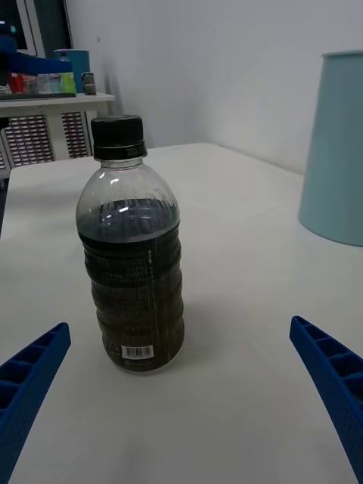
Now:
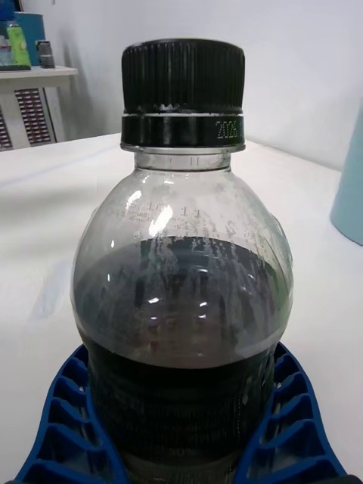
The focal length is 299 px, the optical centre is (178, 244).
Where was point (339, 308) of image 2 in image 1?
[280, 271]
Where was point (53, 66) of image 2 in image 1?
[94, 93]
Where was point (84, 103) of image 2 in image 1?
hidden
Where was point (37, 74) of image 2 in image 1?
[80, 100]
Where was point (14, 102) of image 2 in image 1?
[60, 123]
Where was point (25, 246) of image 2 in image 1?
[64, 225]
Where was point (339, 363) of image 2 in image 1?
[267, 299]
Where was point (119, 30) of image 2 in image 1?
[151, 64]
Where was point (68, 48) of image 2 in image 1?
[108, 77]
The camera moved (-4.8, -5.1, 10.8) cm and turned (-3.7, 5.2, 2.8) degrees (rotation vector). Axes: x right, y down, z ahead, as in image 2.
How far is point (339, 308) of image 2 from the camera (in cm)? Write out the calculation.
Same point in image 1: (280, 271)
Lens distortion: small
Corrected for the turn = (280, 271) rotated by (3.7, -5.2, -2.8) degrees = (251, 247)
Parallax in x = 251 − 339 = -88 px
Pixels from centre = 251 − 178 = 73 px
Depth = (focal length × move right − pixels from centre × move ahead) ÷ parallax = (299 × (-4.8) − 73 × 10.8) ÷ (-88) = (-1435.2 − 788.4) ÷ (-88) = -2223.6 ÷ (-88) = 25.3 cm
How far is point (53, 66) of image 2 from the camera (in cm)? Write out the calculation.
Same point in image 1: (94, 93)
Lens distortion: small
Corrected for the turn = (94, 93) rotated by (3.7, -5.2, -2.8) degrees = (52, 68)
Parallax in y = 68 − 66 = 2 px, too small to triangulate
Depth by eye ≈ 123.6 cm
